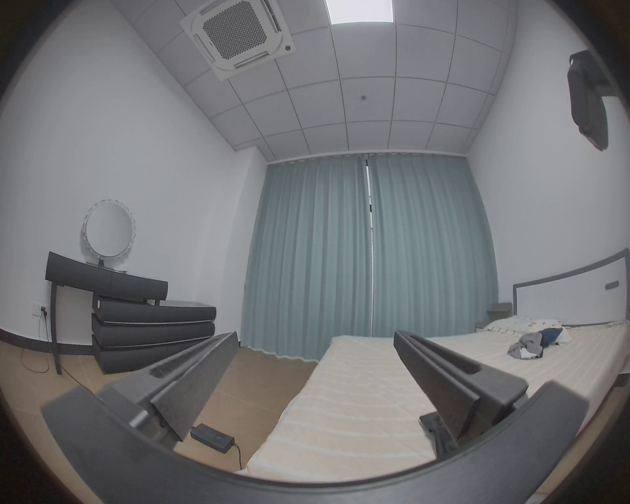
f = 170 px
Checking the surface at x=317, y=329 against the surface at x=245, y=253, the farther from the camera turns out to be the surface at x=245, y=253.
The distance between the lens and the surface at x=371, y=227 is 202 cm.
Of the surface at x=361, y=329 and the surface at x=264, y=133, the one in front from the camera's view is the surface at x=361, y=329.
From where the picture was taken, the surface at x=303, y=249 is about 216 cm away.
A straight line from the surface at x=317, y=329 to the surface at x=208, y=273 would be 145 cm long.
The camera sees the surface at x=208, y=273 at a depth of 185 cm.
